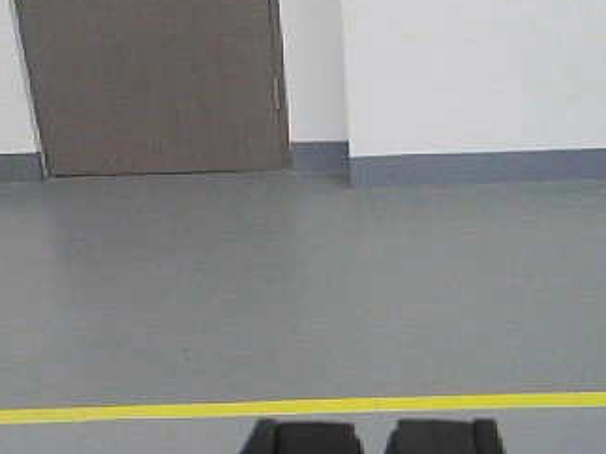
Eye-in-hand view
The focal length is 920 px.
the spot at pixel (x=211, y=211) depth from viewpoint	3.1 meters
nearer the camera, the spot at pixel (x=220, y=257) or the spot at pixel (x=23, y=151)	the spot at pixel (x=220, y=257)
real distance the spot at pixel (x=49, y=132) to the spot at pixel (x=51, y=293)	1.1 meters
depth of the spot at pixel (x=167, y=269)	2.6 meters
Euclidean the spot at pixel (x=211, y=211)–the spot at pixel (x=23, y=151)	0.9 meters
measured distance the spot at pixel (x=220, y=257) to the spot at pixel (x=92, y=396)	0.8 meters
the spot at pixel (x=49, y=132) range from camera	3.5 meters
